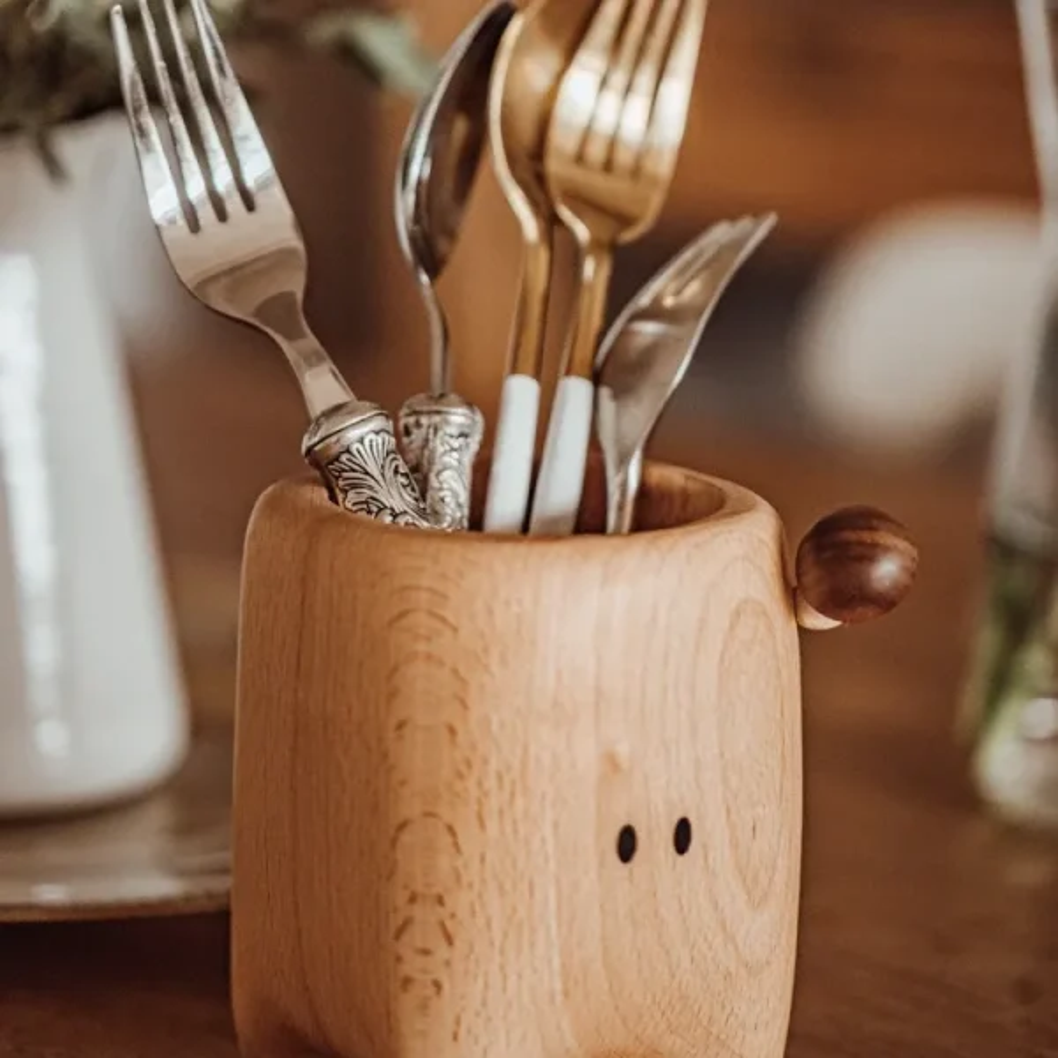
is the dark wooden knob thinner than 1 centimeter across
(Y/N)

N.

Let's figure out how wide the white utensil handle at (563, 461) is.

0.8 centimeters.

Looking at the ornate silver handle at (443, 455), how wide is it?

1.3 centimeters.

